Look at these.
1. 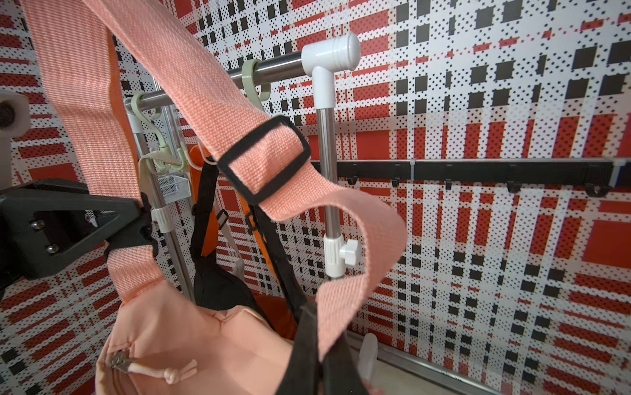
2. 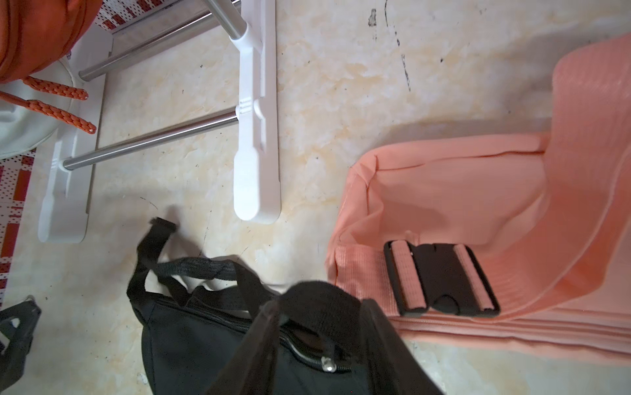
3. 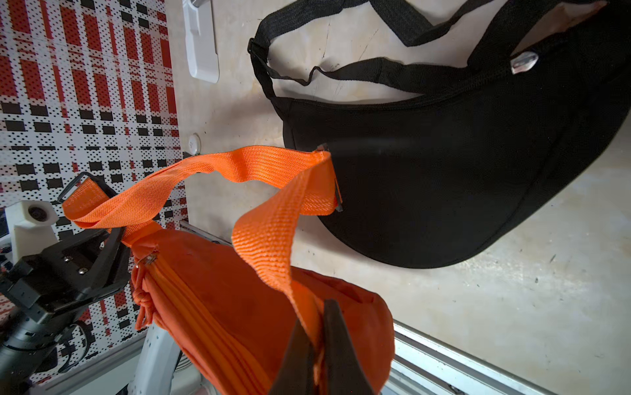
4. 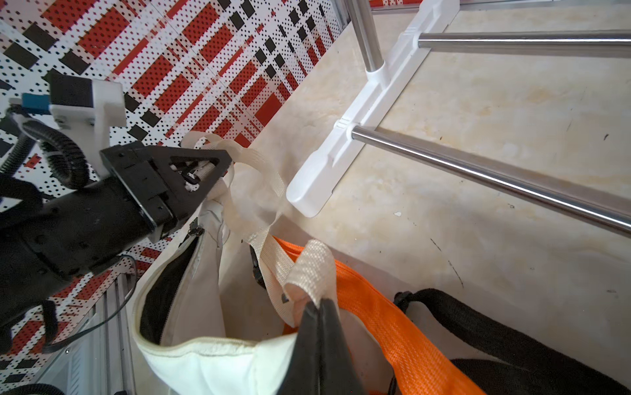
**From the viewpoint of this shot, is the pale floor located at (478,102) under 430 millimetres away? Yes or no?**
yes

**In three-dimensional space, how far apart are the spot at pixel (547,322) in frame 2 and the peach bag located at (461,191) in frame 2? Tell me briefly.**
Best guess: 98 millimetres.

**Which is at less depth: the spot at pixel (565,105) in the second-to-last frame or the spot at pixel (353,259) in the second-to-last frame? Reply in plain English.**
Looks like the spot at pixel (565,105) in the second-to-last frame.

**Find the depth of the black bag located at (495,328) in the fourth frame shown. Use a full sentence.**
The black bag located at (495,328) in the fourth frame shown sits about 159 millimetres away.

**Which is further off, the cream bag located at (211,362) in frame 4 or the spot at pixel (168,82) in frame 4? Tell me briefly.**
Probably the spot at pixel (168,82) in frame 4.

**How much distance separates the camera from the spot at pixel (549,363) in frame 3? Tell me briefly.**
I'd estimate 189 millimetres.

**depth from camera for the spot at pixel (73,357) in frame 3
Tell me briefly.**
Its depth is about 521 millimetres.

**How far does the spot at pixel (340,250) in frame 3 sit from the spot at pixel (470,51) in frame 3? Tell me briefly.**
Straight line: 245 millimetres.

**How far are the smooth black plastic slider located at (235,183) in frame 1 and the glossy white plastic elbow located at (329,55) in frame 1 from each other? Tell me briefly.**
About 154 millimetres, straight-line.

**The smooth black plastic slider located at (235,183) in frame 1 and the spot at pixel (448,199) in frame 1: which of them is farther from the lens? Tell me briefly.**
The spot at pixel (448,199) in frame 1, I'd say.

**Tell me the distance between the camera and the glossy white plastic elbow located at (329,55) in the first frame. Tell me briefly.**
210 millimetres from the camera.

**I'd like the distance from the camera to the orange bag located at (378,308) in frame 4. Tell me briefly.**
That's 189 millimetres.

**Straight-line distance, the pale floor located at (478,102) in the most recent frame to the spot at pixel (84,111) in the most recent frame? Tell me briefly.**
Straight line: 400 millimetres.

